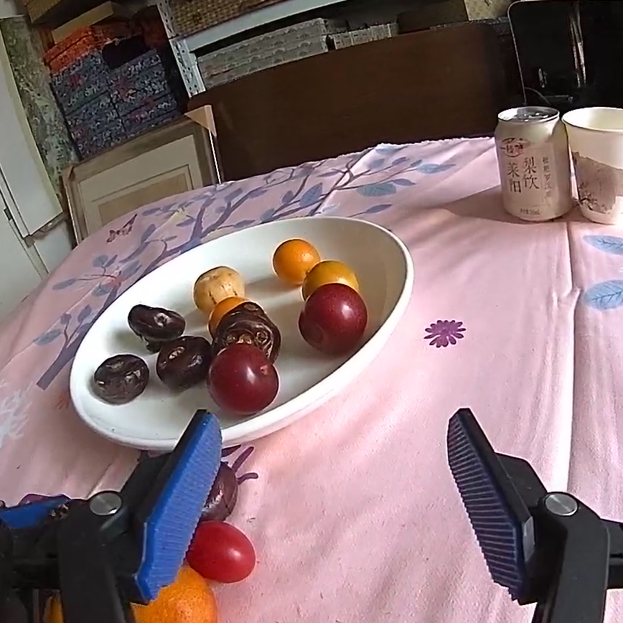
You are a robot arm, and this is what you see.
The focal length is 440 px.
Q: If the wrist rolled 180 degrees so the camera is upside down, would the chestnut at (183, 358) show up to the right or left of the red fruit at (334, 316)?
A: right
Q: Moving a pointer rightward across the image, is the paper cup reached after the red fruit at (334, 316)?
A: yes
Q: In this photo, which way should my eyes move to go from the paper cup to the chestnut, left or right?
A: left
